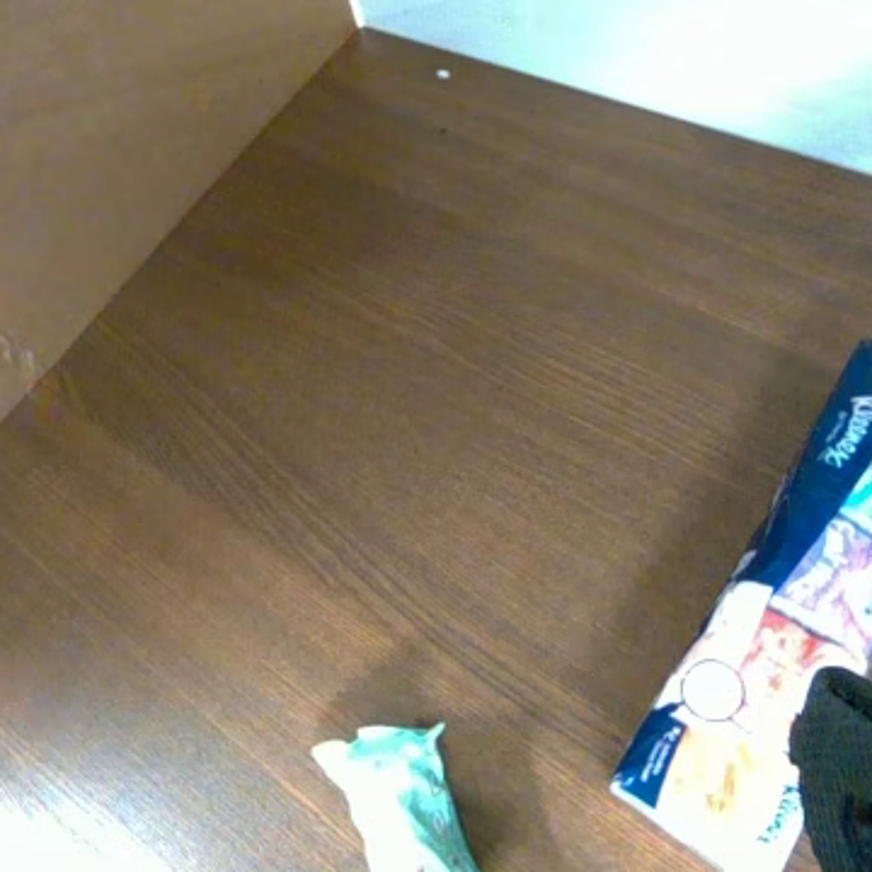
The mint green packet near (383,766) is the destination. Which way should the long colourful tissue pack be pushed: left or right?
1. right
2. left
2

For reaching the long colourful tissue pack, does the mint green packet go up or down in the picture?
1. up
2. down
1

